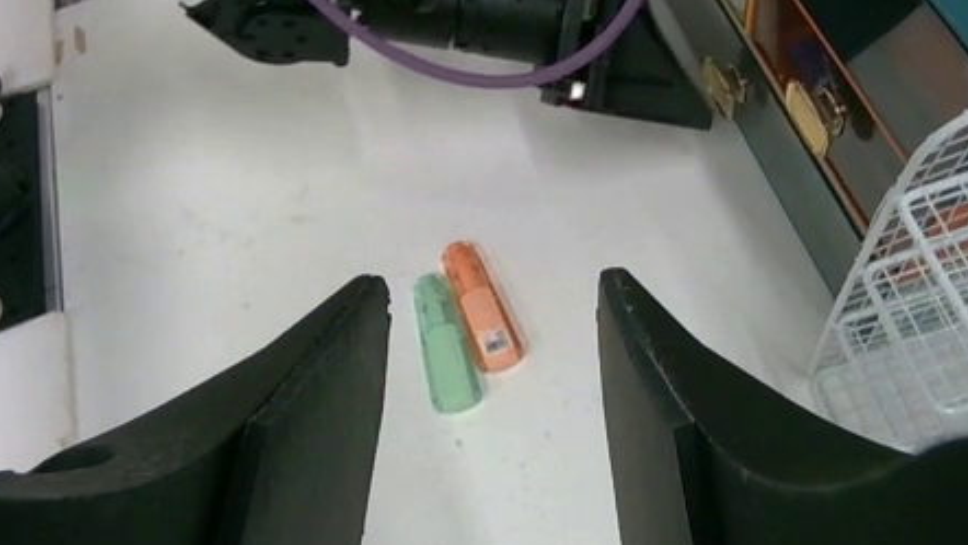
In this image, the closer of the gold knob at x=817, y=112 and the green highlighter at x=454, y=381 to the gripper's fingertips is the gold knob.
Toward the orange highlighter at x=498, y=342, the gold knob at x=817, y=112 must move in the image in this vertical direction: down.
Carrying the orange highlighter at x=498, y=342 to the gold knob at x=817, y=112 means a horizontal move to the right in the frame.
